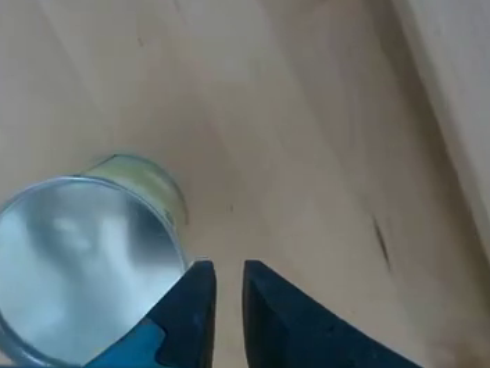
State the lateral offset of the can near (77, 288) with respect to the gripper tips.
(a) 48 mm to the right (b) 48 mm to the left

b

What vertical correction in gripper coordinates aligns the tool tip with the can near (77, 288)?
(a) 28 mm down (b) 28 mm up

a

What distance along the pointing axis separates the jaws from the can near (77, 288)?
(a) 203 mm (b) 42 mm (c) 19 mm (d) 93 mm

b

